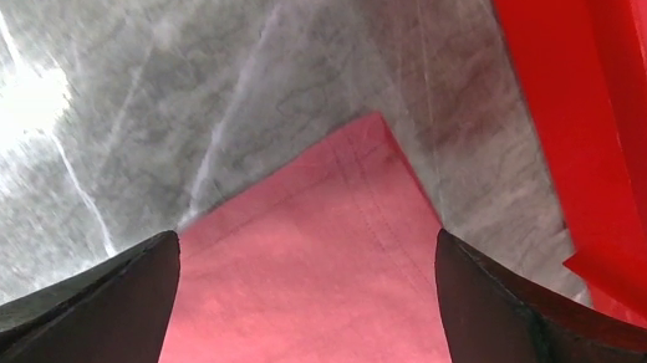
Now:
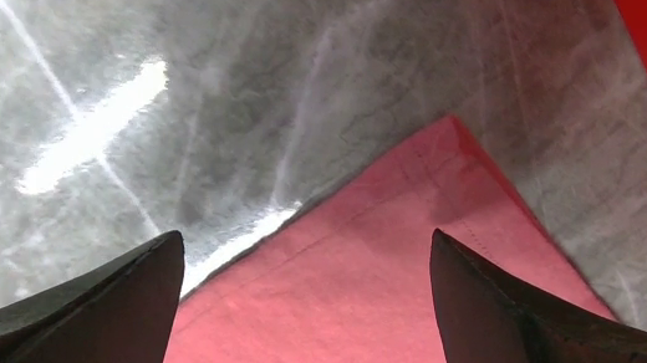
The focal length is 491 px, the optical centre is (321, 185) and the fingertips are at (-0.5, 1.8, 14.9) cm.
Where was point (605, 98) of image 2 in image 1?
[490, 103]
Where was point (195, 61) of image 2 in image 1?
[150, 14]
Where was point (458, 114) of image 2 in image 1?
[379, 102]
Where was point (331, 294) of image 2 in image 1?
[255, 277]
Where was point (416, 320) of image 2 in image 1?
[331, 307]
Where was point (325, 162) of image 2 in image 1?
[259, 130]
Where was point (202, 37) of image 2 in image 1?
out of view
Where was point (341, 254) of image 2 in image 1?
[271, 235]
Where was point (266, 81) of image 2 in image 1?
[216, 45]
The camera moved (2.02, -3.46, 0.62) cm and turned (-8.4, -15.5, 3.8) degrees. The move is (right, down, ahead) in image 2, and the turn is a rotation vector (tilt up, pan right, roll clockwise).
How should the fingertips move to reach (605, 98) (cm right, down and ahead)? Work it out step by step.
Same point in image 1: (490, 103)
Lens distortion: small
Corrected for the turn = (490, 103) rotated by (8.4, 15.5, -3.8) degrees = (660, -11)
Shift in y = -11 - 98 = -109 px
Pixels from centre = -11 - 185 = -196 px
Depth = (focal length * move down - pixels from centre * move ahead) / shift = (491 * (-3.46) - (-196) * 0.62) / (-109) = (-1698.86 - (-121.52)) / (-109) = -1577.34 / (-109) = 14.5 cm
Right of the camera = (x - centre x) * depth / focal length = (605 - 321) * 14.5 / 491 = 8.4 cm
Down from the camera = (y - centre y) * depth / focal length = (98 - 185) * 14.5 / 491 = -2.6 cm
From the fingertips = (right, down, depth) - fingertips = (8.4, -2.6, 14.5) - (-0.5, 1.8, 14.9) = (8.9, -4.4, -0.4) cm
If I closed now, would that point be between the fingertips? no
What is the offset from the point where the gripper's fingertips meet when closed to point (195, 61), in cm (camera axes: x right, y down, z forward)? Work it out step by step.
Same point in image 1: (150, 14)
Lens distortion: small
Corrected for the turn = (150, 14) rotated by (8.4, 15.5, -3.8) degrees = (270, -51)
Shift in y = -51 - 61 = -112 px
Pixels from centre = -51 - 185 = -236 px
Depth = (focal length * move down - pixels from centre * move ahead) / shift = (491 * (-3.46) - (-236) * 0.62) / (-112) = (-1698.86 - (-146.32)) / (-112) = -1552.54 / (-112) = 13.9 cm
Right of the camera = (x - centre x) * depth / focal length = (195 - 321) * 13.9 / 491 = -3.6 cm
Down from the camera = (y - centre y) * depth / focal length = (61 - 185) * 13.9 / 491 = -3.5 cm
From the fingertips = (right, down, depth) - fingertips = (-3.6, -3.5, 13.9) - (-0.5, 1.8, 14.9) = (-3.1, -5.3, -1.0) cm
If I closed now, would that point be between the fingertips? no
